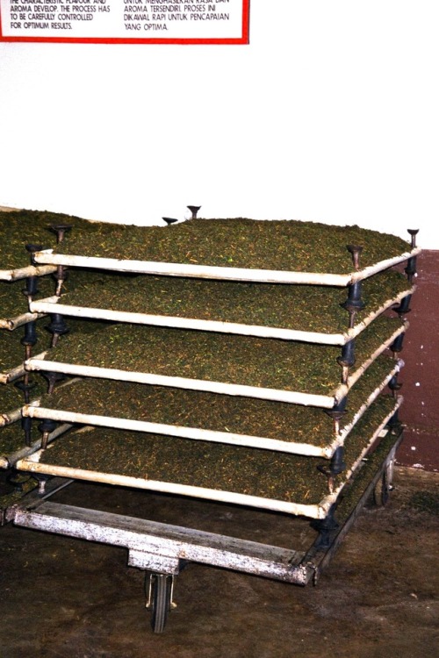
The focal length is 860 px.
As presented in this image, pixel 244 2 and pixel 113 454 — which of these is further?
pixel 244 2

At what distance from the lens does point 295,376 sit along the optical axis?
372cm

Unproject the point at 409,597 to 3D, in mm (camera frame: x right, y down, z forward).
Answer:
(933, 1321, 4234)

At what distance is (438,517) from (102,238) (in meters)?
2.65

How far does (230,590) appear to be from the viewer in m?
4.29

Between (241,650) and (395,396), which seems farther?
(395,396)

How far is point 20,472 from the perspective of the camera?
4.35 m

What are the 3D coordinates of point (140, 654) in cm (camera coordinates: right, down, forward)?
(-34, 140, 371)

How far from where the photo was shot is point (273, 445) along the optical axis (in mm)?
3701

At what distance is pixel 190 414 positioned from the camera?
3928 mm

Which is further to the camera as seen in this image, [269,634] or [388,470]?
[388,470]

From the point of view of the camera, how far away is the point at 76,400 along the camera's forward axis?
405 cm

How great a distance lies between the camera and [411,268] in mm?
5094

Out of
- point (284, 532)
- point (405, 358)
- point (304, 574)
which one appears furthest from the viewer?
point (405, 358)

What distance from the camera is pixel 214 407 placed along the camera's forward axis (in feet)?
13.1

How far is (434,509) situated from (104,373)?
242cm

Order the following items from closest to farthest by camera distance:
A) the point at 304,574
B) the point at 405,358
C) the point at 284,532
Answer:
1. the point at 304,574
2. the point at 284,532
3. the point at 405,358

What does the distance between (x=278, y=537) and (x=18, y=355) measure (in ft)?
5.49

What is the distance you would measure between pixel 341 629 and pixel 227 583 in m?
0.66

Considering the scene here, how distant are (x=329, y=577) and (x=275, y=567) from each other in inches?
33.8

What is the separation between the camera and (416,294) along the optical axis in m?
5.42

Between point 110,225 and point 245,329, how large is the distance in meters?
1.83

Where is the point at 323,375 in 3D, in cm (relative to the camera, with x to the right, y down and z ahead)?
(45, 20, 374)
